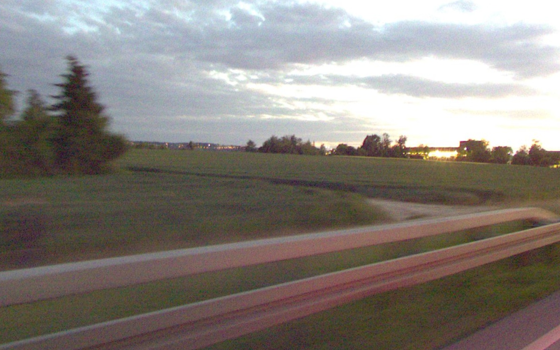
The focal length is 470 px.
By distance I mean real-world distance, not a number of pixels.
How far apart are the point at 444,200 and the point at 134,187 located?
58.5ft

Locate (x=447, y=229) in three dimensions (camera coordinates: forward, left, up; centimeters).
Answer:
(584, -201, -64)

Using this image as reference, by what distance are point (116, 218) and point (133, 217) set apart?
1.91ft

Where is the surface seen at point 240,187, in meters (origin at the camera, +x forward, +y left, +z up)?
(26.58, 2.28, -0.66)

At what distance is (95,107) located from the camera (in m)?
37.7

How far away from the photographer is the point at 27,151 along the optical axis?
32.2 meters

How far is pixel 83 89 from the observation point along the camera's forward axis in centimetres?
3630

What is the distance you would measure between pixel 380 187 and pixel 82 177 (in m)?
19.6

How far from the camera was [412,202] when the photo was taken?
91.1 ft

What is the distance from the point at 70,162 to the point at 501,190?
29959 mm

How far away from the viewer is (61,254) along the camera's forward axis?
10.7 m

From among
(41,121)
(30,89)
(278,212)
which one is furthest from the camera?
(30,89)

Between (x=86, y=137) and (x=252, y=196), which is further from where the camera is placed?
(x=86, y=137)

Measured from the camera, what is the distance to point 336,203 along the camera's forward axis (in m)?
18.9

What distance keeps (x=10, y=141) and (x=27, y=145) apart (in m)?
1.18

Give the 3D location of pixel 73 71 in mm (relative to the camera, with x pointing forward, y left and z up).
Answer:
(36287, 16609, 8000)

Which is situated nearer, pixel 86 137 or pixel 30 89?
pixel 86 137

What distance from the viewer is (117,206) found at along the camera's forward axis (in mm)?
14857

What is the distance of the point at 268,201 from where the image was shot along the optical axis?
18085 millimetres

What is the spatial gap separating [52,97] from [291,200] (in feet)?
90.0

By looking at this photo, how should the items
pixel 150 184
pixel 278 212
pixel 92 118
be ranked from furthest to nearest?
pixel 92 118 → pixel 150 184 → pixel 278 212

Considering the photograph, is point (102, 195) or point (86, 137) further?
point (86, 137)

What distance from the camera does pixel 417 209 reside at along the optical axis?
80.1ft
